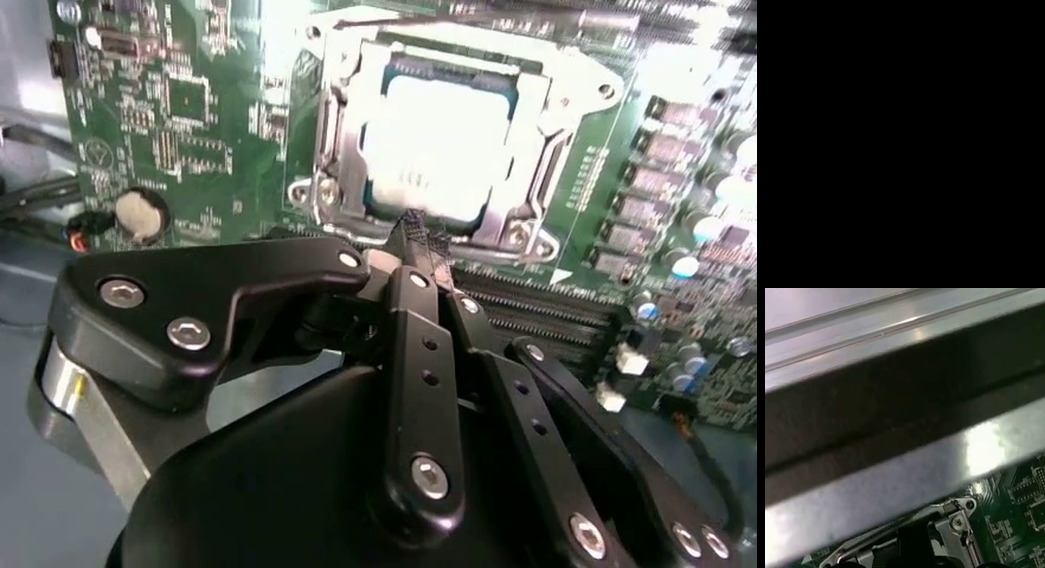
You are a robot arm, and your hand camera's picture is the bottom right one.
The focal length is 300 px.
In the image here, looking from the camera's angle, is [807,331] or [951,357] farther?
[807,331]

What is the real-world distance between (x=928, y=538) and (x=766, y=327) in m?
0.167

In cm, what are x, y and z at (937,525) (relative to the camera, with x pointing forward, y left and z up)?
(18.3, -1.9, -5.9)

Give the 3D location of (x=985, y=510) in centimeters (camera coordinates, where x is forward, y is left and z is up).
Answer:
(19.5, -5.2, -5.3)

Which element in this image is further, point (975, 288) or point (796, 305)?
point (975, 288)

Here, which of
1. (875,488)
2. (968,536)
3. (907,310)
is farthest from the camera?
(907,310)

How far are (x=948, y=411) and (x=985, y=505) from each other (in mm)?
174

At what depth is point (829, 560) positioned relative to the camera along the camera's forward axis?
0.573 feet

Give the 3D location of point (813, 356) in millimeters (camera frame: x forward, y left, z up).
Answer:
(203, 63, 49)

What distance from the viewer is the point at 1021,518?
20.0 cm

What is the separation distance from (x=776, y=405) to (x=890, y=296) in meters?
0.204

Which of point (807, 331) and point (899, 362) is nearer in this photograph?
point (899, 362)

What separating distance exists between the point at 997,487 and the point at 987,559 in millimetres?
46

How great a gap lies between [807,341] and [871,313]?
0.050 meters

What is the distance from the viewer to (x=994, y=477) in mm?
198

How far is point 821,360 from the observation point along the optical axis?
0.669ft

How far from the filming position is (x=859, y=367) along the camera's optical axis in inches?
1.34

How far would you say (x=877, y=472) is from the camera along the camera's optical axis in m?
0.035

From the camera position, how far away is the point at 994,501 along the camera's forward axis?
19.7 centimetres

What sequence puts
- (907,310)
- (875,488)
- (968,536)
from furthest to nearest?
(907,310) → (968,536) → (875,488)

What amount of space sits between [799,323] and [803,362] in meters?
0.027

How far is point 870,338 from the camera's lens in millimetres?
211

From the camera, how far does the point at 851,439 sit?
0.034m
